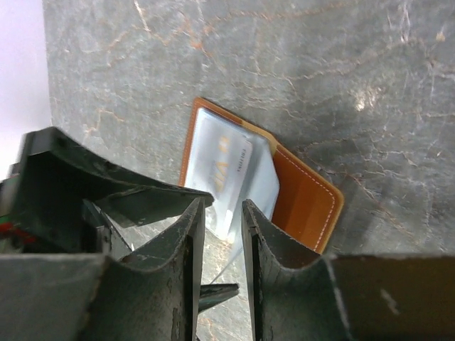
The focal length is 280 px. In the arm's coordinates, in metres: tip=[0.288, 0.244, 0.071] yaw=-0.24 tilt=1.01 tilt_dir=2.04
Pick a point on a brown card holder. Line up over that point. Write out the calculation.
Brown card holder: at (308, 205)
Spot straight below the gripper: (285, 185)
Offset right in the image ≈ 0.018 m
Offset up in the image ≈ -0.011 m
Image right, in the arm's axes = (cos(yaw), sin(yaw)) = (cos(-0.24), sin(-0.24)) = (0.971, -0.238)
Image up, in the arm's axes = (-sin(yaw), cos(yaw)) = (0.238, 0.971)
Move = offset right * image right + offset up * image up = 0.018 * (0.971, -0.238) + (-0.011) * (0.238, 0.971) = (0.015, -0.015) m
New position = tip + move = (0.288, 0.244) + (0.015, -0.015) = (0.303, 0.229) m
Distance to move = sqrt(0.015^2 + (-0.015)^2) = 0.021 m
Lined up before the move (within 0.02 m)? 0.021 >= 0.02, so no
